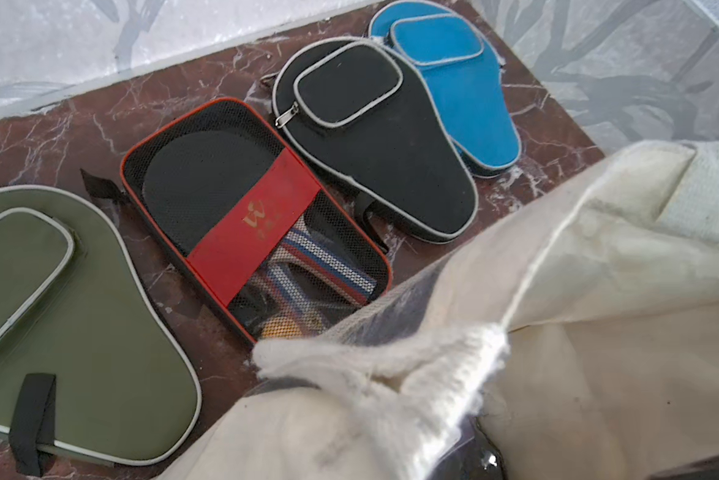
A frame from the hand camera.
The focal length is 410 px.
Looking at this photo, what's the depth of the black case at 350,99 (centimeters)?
49.2

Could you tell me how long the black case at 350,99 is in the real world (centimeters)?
28.6

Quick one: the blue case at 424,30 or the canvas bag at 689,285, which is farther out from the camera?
blue case

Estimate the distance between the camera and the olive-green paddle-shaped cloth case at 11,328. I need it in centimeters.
34.0

